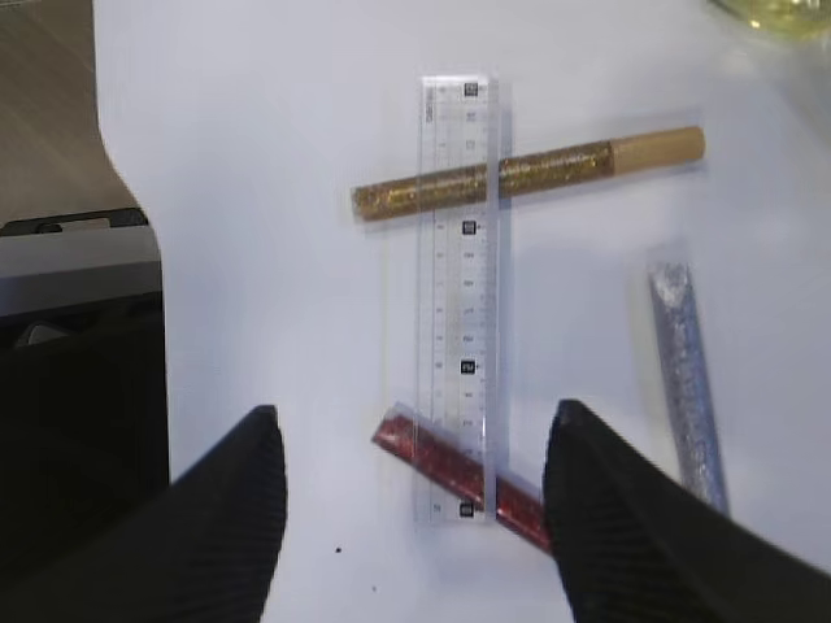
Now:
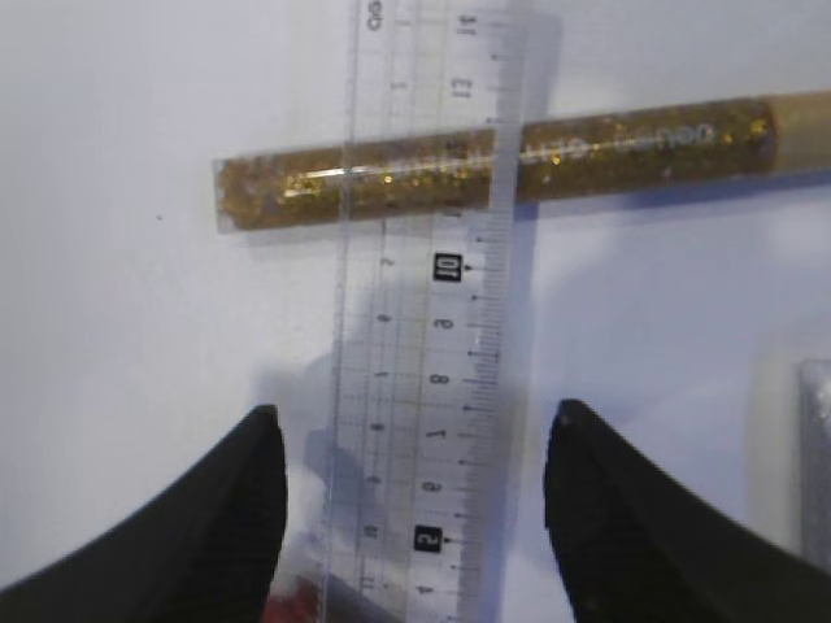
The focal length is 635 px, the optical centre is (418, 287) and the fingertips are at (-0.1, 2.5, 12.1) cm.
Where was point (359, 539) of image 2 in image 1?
[433, 370]
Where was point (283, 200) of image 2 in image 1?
[388, 205]
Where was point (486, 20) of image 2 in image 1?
[479, 114]
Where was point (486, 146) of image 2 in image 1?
[483, 170]
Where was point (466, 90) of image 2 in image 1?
[472, 145]
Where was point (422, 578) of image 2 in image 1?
[466, 388]
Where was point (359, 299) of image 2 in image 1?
[426, 253]
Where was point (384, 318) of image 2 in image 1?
[439, 263]
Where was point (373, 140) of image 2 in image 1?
[431, 172]
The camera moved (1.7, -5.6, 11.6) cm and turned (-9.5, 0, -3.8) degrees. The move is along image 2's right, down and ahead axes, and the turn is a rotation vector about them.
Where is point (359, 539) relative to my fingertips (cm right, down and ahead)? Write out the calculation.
Match in image 1: (433, 370)
Lens distortion: small
With the camera's turn undone = (433, 370) rotated by (9.5, 0, 3.8) degrees = (431, 265)
Parallax in y = 265 - 539 = -274 px
Pixels from centre = 265 - 287 = -22 px
Depth = (focal length * move down - pixels from centre * move ahead) / parallax = (635 * (-5.6) - (-22) * 11.6) / (-274) = (-3556 - (-255.2)) / (-274) = -3300.8 / (-274) = 12.0 cm
Right of the camera = (x - centre x) * depth / focal length = (359 - 418) * 12.0 / 635 = -1.1 cm
Down from the camera = (y - centre y) * depth / focal length = (539 - 287) * 12.0 / 635 = 4.8 cm
Offset = (right, down, depth) - fingertips = (-1.1, 4.8, 12.0) - (-0.1, 2.5, 12.1) = (-1.0, 2.3, -0.1) cm
Between the fingers? no
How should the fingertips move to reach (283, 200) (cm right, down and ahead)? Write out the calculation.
Match in image 1: (388, 205)
Lens distortion: small
With the camera's turn undone = (388, 205) rotated by (9.5, 0, 3.8) degrees = (396, 93)
Parallax in x = 396 - 283 = 113 px
Pixels from centre = 396 - 418 = -22 px
Depth = (focal length * move right - pixels from centre * move ahead) / parallax = (635 * 1.7 - (-22) * 11.6) / 113 = (1079.5 - (-255.2)) / 113 = 1334.7 / 113 = 11.8 cm
Right of the camera = (x - centre x) * depth / focal length = (283 - 418) * 11.8 / 635 = -2.5 cm
Down from the camera = (y - centre y) * depth / focal length = (200 - 287) * 11.8 / 635 = -1.6 cm
Offset = (right, down, depth) - fingertips = (-2.5, -1.6, 11.8) - (-0.1, 2.5, 12.1) = (-2.4, -4.1, -0.3) cm
Between the fingers? no
